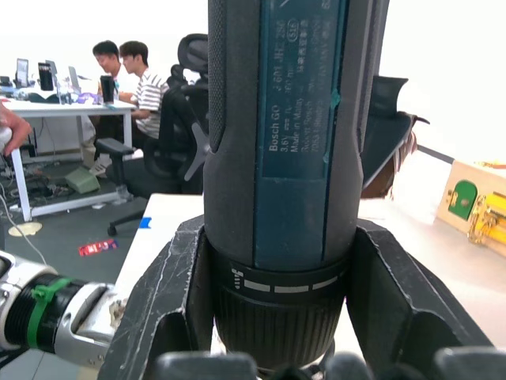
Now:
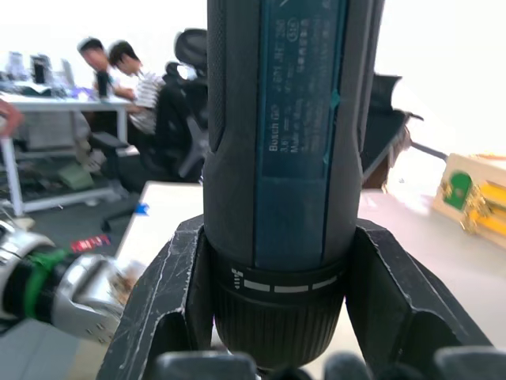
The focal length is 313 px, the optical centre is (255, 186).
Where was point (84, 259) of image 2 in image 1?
[85, 287]
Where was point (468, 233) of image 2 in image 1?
[474, 243]
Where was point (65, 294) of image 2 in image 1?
[66, 325]
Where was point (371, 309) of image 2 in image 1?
on the gripper
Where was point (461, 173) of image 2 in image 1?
[466, 182]
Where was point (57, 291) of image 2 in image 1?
[58, 322]
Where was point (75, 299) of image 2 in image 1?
[76, 330]
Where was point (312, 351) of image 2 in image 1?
on the gripper
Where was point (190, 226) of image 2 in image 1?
on the gripper
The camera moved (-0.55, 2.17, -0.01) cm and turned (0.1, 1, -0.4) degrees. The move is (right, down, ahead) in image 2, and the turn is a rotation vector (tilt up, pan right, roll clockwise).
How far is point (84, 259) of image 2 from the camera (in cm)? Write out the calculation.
Same point in image 1: (85, 287)
Lens distortion: small
Corrected for the turn = (85, 287) rotated by (-0.1, -1, 0.4) degrees = (77, 287)
Parallax in y = 287 − 259 = 28 px
Pixels from centre = 287 − 186 = 101 px
Depth = (focal length × move down − pixels from centre × move ahead) ÷ parallax = (313 × 2.17 − 101 × (-0.01)) ÷ 28 = (679.21 − (-1.01)) ÷ 28 = 680.22 ÷ 28 = 24.3 cm
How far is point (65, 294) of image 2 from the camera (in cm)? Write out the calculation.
Same point in image 1: (66, 325)
Lens distortion: small
Corrected for the turn = (66, 325) rotated by (-0.1, -1, 0.4) degrees = (57, 326)
Parallax in y = 326 − 294 = 32 px
Pixels from centre = 326 − 186 = 140 px
Depth = (focal length × move down − pixels from centre × move ahead) ÷ parallax = (313 × 2.17 − 140 × (-0.01)) ÷ 32 = (679.21 − (-1.4)) ÷ 32 = 680.61 ÷ 32 = 21.3 cm
